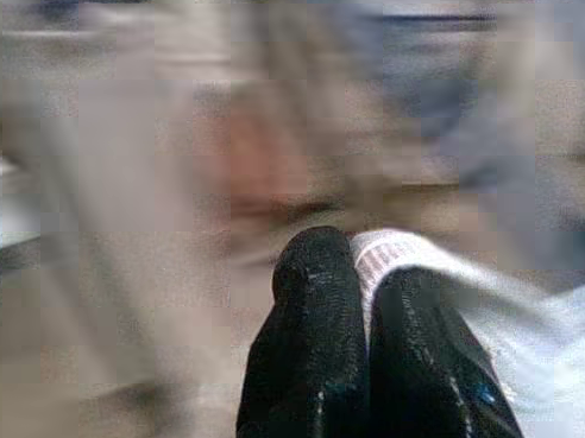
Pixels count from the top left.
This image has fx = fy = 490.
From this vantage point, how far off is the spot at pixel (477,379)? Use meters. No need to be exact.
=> Around 0.06 meters.
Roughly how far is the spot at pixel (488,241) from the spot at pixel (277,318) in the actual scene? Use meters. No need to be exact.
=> Around 0.88 meters.
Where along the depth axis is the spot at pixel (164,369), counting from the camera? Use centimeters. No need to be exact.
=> Around 81 centimeters.
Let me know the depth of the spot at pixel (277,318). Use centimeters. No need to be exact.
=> Around 7 centimeters.
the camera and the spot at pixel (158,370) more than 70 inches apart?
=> No.
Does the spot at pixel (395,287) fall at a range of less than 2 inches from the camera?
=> No.
